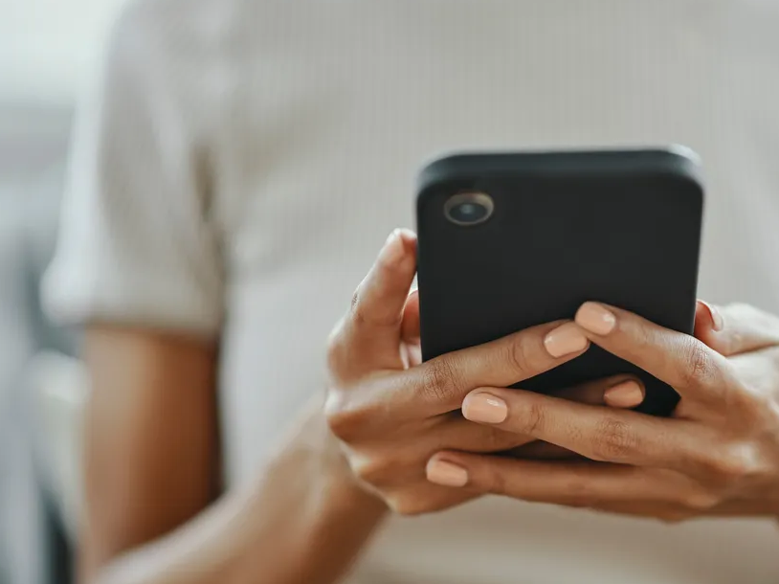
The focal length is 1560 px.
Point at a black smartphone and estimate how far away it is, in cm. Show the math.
Pixel: (558, 248)
Opposite edges: (418, 256), (699, 241)
Span in the image = sqrt((699 - 418)^2 + (256 - 241)^2) = 281 px
Real span: about 7.7 cm
Depth = focal length * real span / span in the image = 1560 * 7.7 / 281 = 42.7 cm
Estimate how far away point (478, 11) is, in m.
0.576
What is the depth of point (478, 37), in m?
0.574
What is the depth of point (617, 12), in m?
0.580
